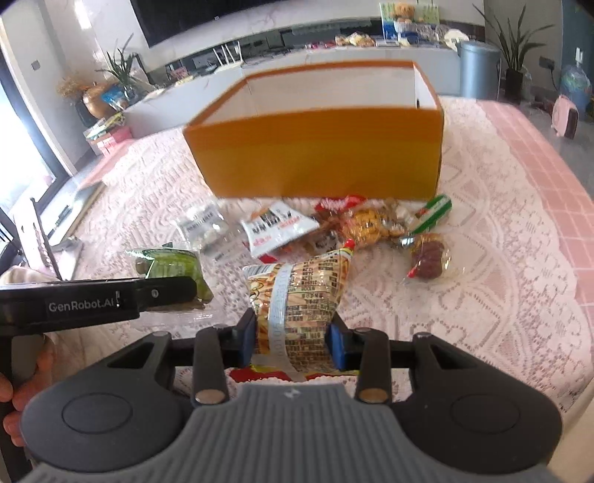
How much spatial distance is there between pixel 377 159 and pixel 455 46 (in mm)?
1622

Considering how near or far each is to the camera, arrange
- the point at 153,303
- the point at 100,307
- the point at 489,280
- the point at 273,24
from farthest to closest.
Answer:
the point at 273,24 → the point at 489,280 → the point at 153,303 → the point at 100,307

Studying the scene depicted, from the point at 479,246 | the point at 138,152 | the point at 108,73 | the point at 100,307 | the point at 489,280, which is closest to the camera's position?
the point at 100,307

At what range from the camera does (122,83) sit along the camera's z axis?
1.664 meters

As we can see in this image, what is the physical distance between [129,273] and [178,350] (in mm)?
311

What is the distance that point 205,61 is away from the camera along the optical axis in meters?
1.680

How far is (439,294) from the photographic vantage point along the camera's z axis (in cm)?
22.6

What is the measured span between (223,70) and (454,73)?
4.827 feet

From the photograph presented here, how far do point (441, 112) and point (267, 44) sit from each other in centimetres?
189.4

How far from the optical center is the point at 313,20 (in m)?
1.371

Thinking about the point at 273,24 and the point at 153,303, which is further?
the point at 273,24

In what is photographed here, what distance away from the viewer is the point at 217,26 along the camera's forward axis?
1438 millimetres

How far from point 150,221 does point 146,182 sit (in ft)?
0.472

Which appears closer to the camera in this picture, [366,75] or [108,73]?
[366,75]

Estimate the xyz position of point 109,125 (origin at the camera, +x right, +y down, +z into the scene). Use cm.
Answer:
(-146.9, -100.2, 171.9)

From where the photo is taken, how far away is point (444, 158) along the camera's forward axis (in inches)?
13.43

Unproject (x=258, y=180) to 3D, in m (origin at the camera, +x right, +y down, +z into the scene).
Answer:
(-0.042, -0.087, 0.339)

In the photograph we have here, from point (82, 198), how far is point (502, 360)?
811 mm

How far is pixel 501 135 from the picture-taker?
358 millimetres

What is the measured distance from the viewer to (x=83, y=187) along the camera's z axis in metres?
0.606

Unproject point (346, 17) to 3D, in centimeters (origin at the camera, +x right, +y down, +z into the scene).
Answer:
(35.1, -151.4, 131.6)

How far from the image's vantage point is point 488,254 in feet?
0.772
